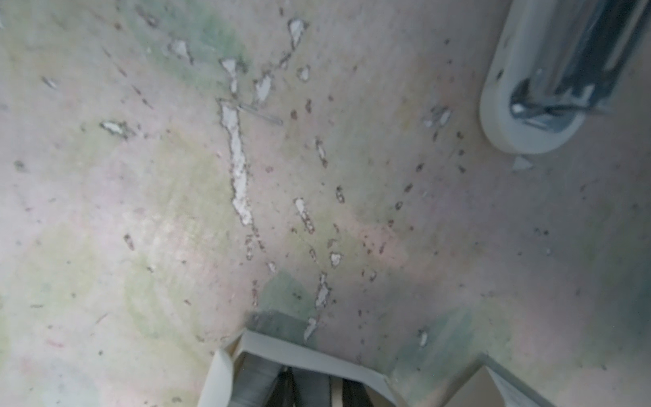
What distance separates the spot at 485,25 from the camera?
approximately 8.2 cm
How far away does the spot at 11,172 sit from the point where this was shot?
approximately 7.3 cm
Please report the distance between the lens and the spot at 625,7.
approximately 7.1 cm
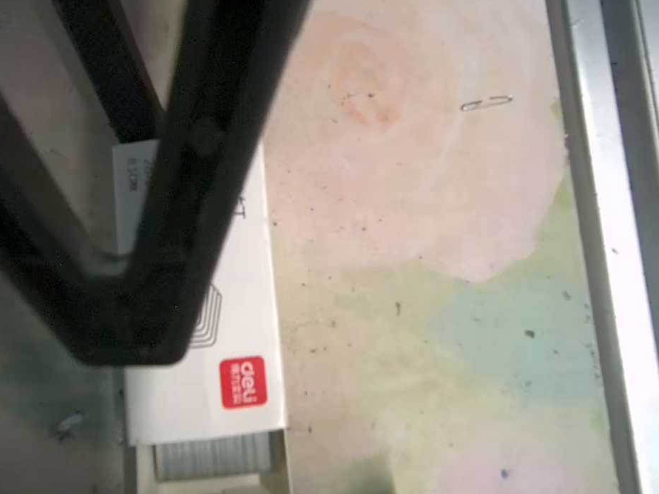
What distance separates the spot at 344,267 from the camera?
approximately 11.2 cm
How far away does the spot at 592,442 sit from the point where this was shot?
approximately 11.7 cm
Please report the distance between the lens and the spot at 470,333.
approximately 11.5 cm
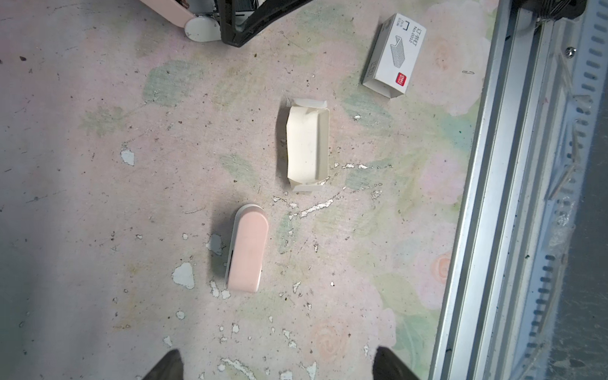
What distance separates the spot at 177,250 from the camera?
approximately 19.8 cm
How far away does the spot at 69,56 sit from the point where this was shot?
approximately 18.2 cm
Please report the distance between the lens and the spot at 412,271.
approximately 25.2 cm
